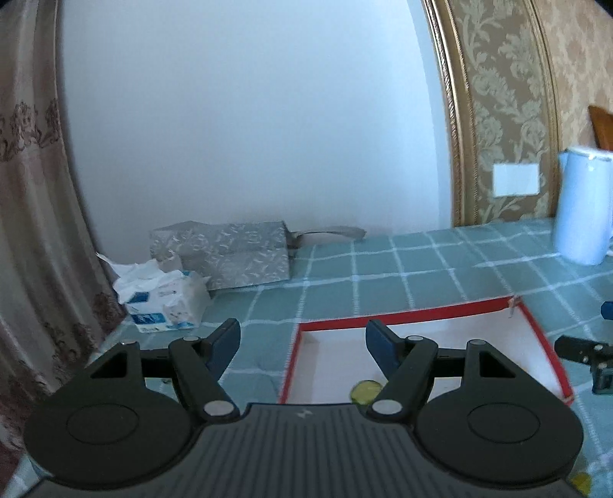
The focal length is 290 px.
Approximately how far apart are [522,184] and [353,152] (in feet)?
1.659

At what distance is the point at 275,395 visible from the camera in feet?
1.030

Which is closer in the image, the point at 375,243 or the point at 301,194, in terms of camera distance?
the point at 375,243

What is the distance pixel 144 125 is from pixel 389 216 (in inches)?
31.93

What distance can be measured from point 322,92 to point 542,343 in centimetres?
72.9

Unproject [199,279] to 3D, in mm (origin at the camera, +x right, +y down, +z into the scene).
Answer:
(-192, 45, 500)

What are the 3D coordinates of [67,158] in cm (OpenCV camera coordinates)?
(-91.7, -37.6, 78.0)

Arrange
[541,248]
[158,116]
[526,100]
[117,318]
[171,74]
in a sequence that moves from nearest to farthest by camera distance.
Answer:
[541,248], [526,100], [171,74], [158,116], [117,318]

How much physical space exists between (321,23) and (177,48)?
16.84 inches

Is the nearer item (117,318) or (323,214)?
(323,214)

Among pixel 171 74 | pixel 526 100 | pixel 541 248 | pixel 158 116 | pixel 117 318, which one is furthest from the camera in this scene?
pixel 117 318

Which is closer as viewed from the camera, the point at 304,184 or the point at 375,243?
the point at 375,243

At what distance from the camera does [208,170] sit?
79.0 centimetres

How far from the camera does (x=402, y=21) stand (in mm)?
553

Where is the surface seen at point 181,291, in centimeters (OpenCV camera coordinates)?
(-19.9, 5.9, 43.6)

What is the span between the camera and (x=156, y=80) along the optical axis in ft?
2.219

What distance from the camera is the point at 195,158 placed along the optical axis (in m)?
0.777

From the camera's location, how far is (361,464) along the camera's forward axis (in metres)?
0.043

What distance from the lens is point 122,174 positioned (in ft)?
2.673

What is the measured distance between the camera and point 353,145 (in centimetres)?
72.7

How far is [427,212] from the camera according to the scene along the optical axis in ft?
2.562

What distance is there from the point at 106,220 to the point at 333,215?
831mm

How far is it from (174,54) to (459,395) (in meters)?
0.964
